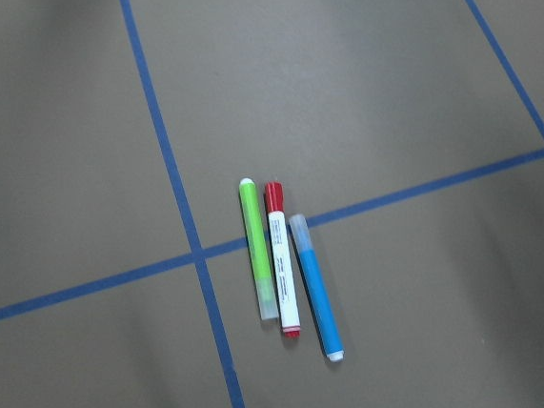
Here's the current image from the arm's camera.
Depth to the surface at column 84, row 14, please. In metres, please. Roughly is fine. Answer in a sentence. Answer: The camera is separated from the surface at column 84, row 14 by 0.50m.
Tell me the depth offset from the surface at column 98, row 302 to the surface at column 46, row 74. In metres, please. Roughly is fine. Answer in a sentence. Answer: Behind the surface at column 98, row 302, at a greater camera distance, sits the surface at column 46, row 74, by 0.08m.
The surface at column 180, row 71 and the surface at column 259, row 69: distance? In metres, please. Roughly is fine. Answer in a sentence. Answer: A string stretched from the surface at column 180, row 71 to the surface at column 259, row 69 would measure 0.08m.
